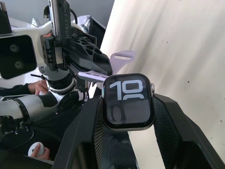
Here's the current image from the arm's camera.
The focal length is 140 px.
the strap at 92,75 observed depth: 0.12 m
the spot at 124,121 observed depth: 0.09 m
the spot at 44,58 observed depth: 0.16 m
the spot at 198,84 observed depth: 0.13 m
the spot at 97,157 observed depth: 0.06 m
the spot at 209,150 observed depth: 0.06 m
